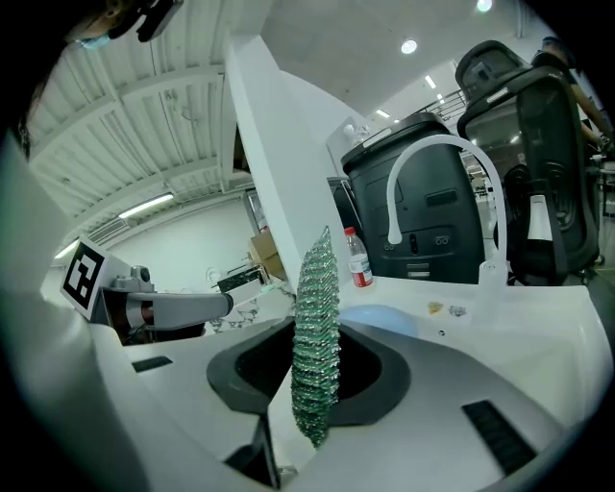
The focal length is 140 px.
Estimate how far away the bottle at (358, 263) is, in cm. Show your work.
Actual size: about 18.7 cm
Edge pixels: (350, 228), (364, 286)
Size in pixels = sqrt((364 - 350)^2 + (286 - 228)^2) = 60 px
Depth = focal length * actual size / size in pixels = 140 * 18.7 / 60 = 43.6 cm
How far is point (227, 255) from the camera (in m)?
3.42
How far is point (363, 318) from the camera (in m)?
0.37
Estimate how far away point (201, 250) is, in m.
3.15
